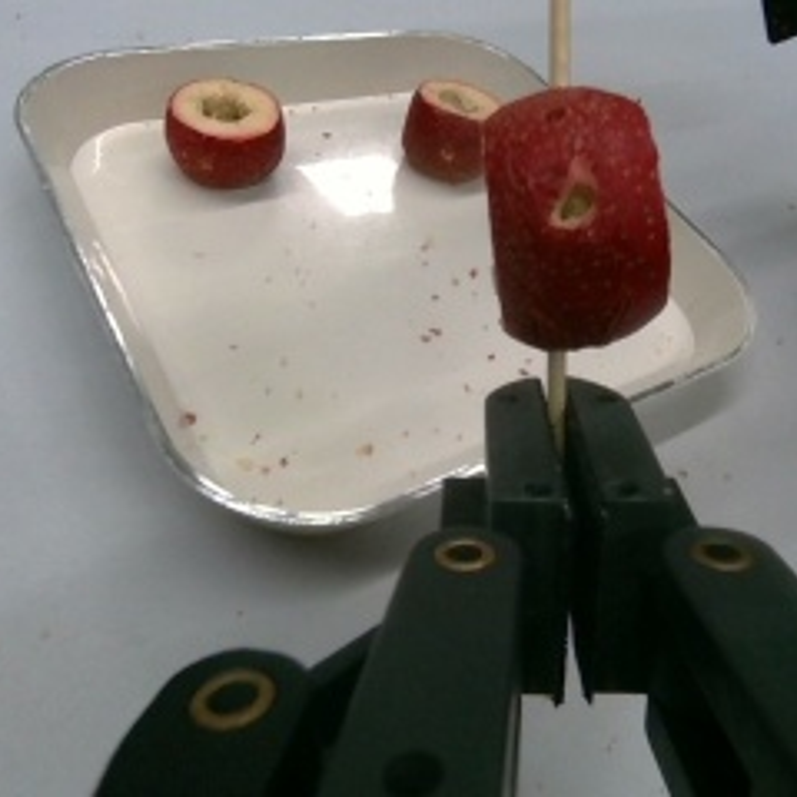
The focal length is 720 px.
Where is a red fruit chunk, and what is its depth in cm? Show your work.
Position in the image: (579, 227)
Opposite edges: (565, 87), (591, 345)
Apparent size = sqrt((591 - 565)^2 + (345 - 87)^2) = 259 px
Real size: about 2.8 cm
Depth = focal length * real size / apparent size = 720 * 2.8 / 259 = 7.8 cm
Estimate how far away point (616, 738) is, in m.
0.129
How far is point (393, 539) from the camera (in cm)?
14.3
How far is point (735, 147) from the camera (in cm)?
28.1
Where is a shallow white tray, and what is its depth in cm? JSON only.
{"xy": [297, 290], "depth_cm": 17.3}
